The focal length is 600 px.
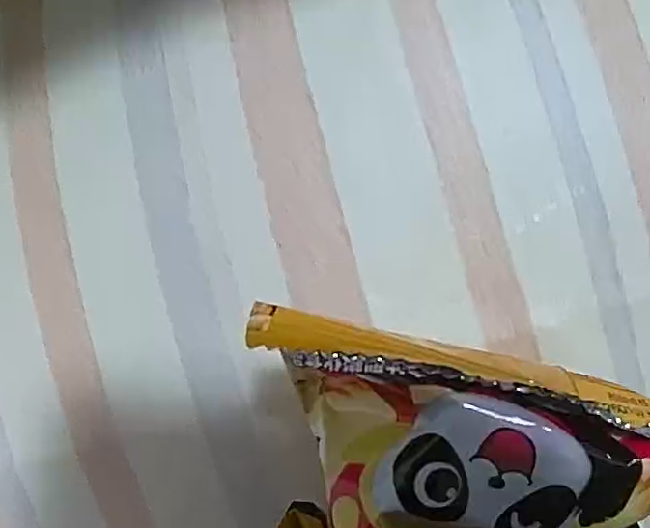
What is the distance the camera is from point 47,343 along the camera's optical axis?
0.134m

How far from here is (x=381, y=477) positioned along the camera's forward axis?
0.081 m

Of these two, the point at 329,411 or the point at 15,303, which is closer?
the point at 329,411

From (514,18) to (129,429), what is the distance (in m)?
0.131

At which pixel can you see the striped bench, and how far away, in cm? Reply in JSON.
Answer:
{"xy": [162, 244], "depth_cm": 13.2}

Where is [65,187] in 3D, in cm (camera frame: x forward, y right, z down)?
(13.6, -6.4, -2.0)

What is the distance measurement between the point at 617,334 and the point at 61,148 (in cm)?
14.1

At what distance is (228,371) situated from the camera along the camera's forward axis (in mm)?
129

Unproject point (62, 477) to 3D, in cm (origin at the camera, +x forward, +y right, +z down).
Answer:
(13.2, -6.9, 5.0)

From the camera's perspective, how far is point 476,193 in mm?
125

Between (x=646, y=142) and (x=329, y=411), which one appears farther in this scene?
(x=646, y=142)

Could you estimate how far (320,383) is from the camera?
9.2cm

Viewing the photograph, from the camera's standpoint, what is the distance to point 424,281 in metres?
0.126

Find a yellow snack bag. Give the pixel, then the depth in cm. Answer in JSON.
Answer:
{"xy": [481, 524], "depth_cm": 7.7}

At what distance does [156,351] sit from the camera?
0.429ft

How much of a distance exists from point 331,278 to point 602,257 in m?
0.061

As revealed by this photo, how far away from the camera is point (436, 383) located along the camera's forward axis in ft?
0.278

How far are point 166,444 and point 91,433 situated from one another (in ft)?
0.067
